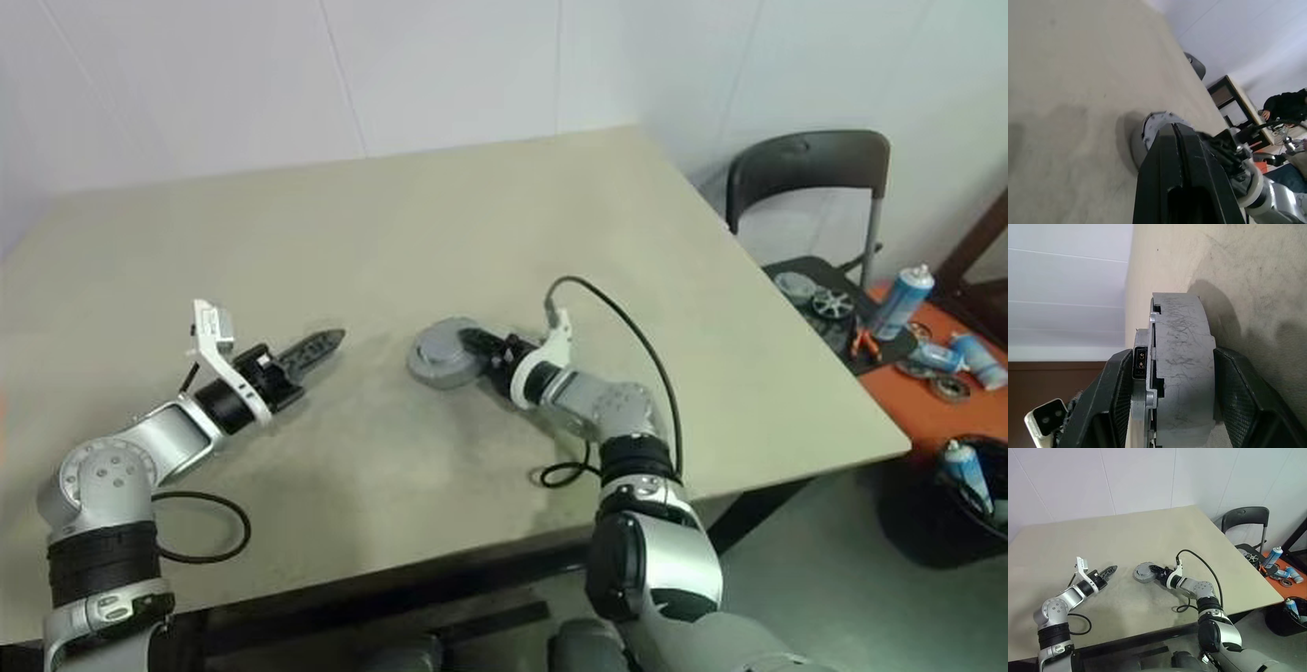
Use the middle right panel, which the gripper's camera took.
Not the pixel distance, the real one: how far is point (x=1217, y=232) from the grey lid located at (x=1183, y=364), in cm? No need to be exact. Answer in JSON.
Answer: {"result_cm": 8}
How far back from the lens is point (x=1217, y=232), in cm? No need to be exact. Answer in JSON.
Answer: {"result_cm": 11}
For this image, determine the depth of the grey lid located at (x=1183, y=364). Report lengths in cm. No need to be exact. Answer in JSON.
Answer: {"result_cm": 8}
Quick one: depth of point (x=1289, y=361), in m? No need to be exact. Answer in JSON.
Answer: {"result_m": 0.07}
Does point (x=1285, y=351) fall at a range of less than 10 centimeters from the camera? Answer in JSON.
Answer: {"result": true}
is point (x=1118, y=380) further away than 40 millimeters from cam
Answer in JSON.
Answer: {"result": true}
